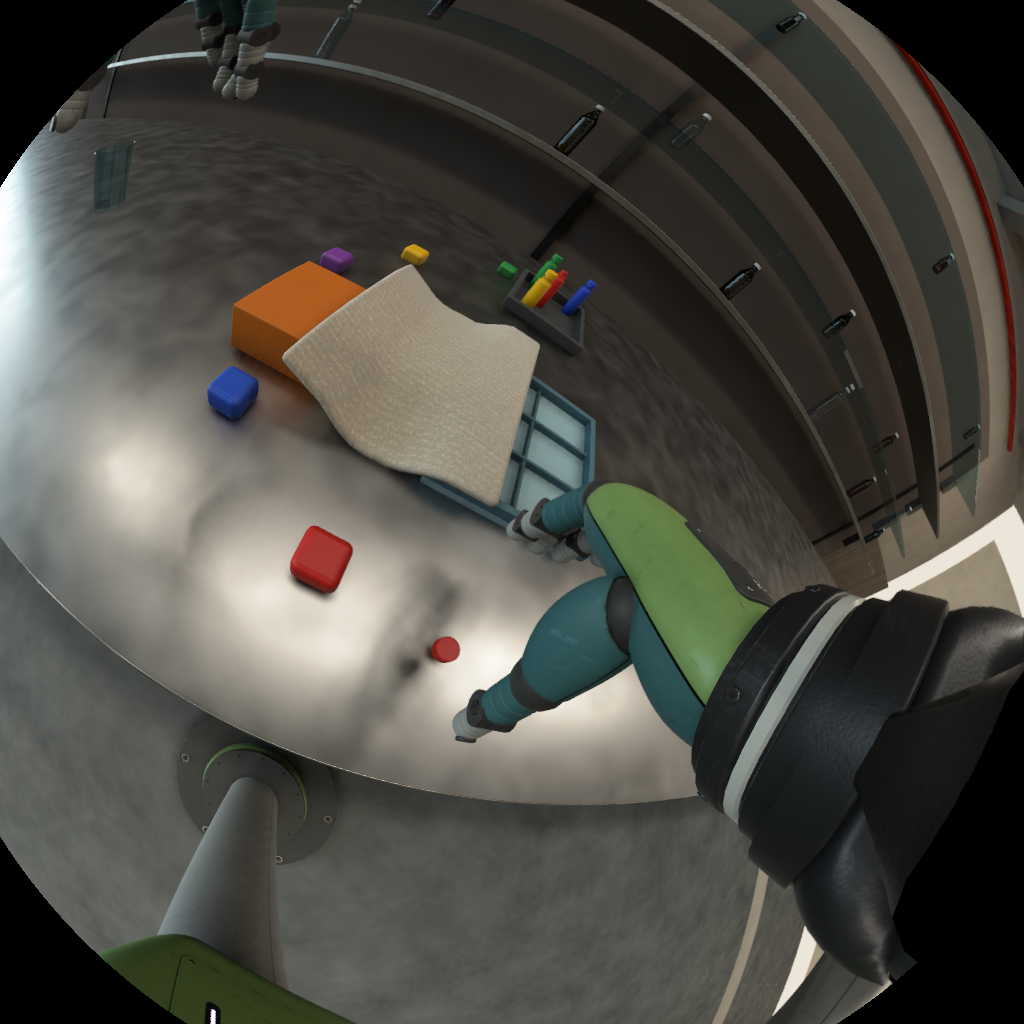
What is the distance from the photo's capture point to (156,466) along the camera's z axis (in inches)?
6.51

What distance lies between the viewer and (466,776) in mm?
201

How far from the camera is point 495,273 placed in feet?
1.904

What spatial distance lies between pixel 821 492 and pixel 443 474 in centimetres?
331.1

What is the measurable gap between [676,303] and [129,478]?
2.113 meters

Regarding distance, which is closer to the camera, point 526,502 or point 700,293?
point 526,502

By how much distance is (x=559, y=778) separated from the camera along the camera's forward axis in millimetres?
234

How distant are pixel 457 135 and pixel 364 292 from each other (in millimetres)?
1764

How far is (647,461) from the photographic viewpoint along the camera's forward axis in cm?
54.5

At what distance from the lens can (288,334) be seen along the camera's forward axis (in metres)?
0.218

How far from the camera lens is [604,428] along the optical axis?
1.673 feet

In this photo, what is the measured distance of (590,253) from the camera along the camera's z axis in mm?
1476

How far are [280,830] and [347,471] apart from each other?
44.89 inches

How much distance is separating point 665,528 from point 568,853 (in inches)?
73.03

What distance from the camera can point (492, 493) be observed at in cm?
28.0

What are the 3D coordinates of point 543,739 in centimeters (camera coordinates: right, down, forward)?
(2.4, 17.6, 24.5)

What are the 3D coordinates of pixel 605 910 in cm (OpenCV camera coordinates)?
(47.2, 201.1, 100.1)

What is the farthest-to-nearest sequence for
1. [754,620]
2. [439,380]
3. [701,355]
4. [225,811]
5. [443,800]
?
1. [701,355]
2. [443,800]
3. [225,811]
4. [439,380]
5. [754,620]

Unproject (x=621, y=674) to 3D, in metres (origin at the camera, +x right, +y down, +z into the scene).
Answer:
(0.106, 0.157, 0.319)

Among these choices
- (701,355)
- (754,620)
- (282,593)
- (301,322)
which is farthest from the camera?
(701,355)

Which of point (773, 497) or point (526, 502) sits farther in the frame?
point (773, 497)

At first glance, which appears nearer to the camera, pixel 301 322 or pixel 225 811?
pixel 301 322

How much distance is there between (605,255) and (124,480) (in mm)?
1962
